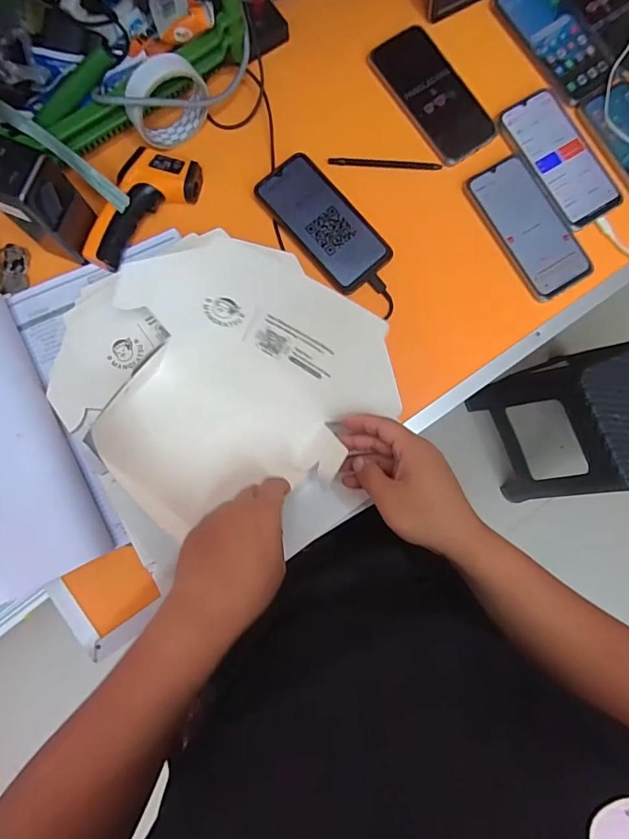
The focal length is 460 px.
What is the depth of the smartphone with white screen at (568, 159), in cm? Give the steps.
Edge pixels: (520, 101), (598, 217)
Real size parallel to the image plane: about 16.7 cm
Apparent size = sqrt((598 - 520)^2 + (217 - 101)^2) = 140 px
Distance from the camera = focal length * real size / apparent size = 460 * 16.7 / 140 = 54.9 cm
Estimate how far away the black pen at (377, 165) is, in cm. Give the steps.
Edge pixels: (327, 161), (442, 167)
Real size parallel to the image plane: about 13.7 cm
Apparent size = sqrt((442 - 327)^2 + (167 - 161)^2) = 115 px
Distance from the camera = focal length * real size / apparent size = 460 * 13.7 / 115 = 54.8 cm
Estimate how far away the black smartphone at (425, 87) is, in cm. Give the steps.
Edge pixels: (390, 37), (475, 151)
Real size parallel to the image plane: about 17.2 cm
Apparent size = sqrt((475 - 390)^2 + (151 - 37)^2) = 142 px
Distance from the camera = focal length * real size / apparent size = 460 * 17.2 / 142 = 55.7 cm
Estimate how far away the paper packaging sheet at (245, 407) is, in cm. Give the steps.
Edge pixels: (101, 413), (401, 411)
Real size parallel to the image plane: about 28.4 cm
Apparent size = sqrt((401 - 101)^2 + (413 - 411)^2) = 300 px
Distance from the camera = focal length * real size / apparent size = 460 * 28.4 / 300 = 43.5 cm
